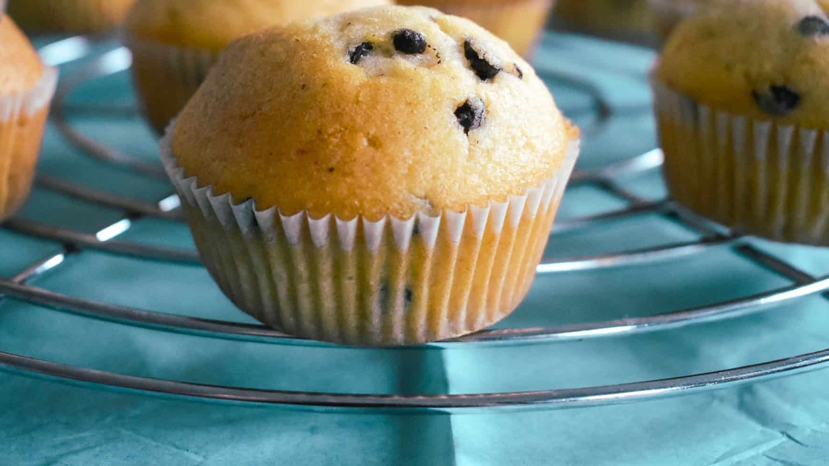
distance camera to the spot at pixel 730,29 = 281 millimetres
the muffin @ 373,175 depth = 231 millimetres
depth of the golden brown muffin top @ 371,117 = 234 millimetres
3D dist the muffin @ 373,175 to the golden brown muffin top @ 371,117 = 10 millimetres
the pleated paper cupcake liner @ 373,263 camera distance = 235 millimetres
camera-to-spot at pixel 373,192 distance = 231 millimetres
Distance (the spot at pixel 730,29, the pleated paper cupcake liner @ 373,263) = 96 millimetres
